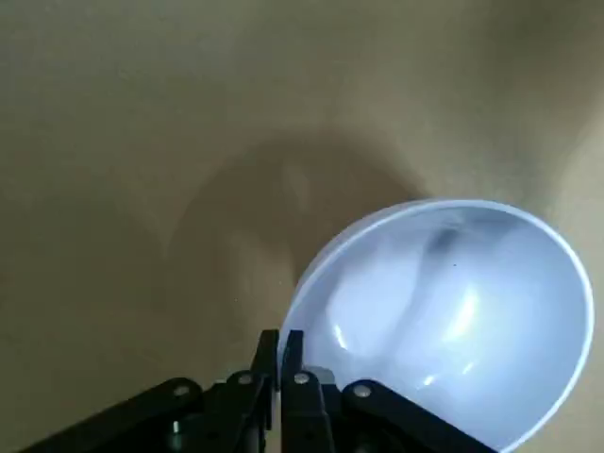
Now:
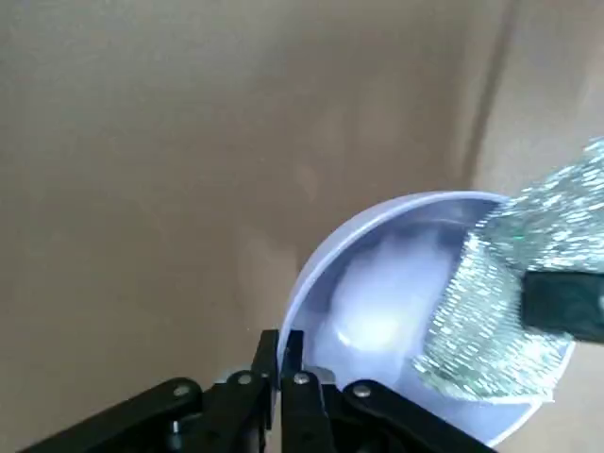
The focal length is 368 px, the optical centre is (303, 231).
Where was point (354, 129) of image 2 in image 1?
[355, 88]
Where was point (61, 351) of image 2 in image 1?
[36, 325]
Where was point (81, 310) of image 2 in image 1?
[57, 280]
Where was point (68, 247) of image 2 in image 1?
[40, 211]
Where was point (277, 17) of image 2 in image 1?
out of view
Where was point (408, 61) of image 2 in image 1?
[415, 13]
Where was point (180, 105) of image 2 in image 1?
[164, 53]
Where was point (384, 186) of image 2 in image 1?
[385, 152]
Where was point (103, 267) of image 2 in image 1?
[80, 234]
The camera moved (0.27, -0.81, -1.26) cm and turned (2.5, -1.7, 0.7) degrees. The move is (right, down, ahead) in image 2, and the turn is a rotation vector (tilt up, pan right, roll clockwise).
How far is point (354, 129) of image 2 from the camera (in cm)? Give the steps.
Match in image 1: (355, 88)
Lens distortion: small
Corrected for the turn = (355, 88) rotated by (-2.5, 1.7, -0.7) degrees = (364, 105)
Shift in y = 105 - 129 = -24 px
Pixels from centre = 105 - 231 = -126 px
Depth = (focal length * move down - pixels from centre * move ahead) / shift = (368 * (-0.81) - (-126) * (-1.26)) / (-24) = (-298.08 - 158.76) / (-24) = -456.84 / (-24) = 19.0 cm
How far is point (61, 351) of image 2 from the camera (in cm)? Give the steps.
Match in image 1: (36, 325)
Lens distortion: small
Corrected for the turn = (36, 325) rotated by (-2.5, 1.7, -0.7) degrees = (50, 343)
Shift in x = 50 - 61 = -11 px
Pixels from centre = 50 - 303 = -253 px
Depth = (focal length * move right - pixels from centre * move ahead) / shift = (368 * 0.27 - (-253) * (-1.26)) / (-11) = (99.36 - 318.78) / (-11) = -219.42 / (-11) = 19.9 cm
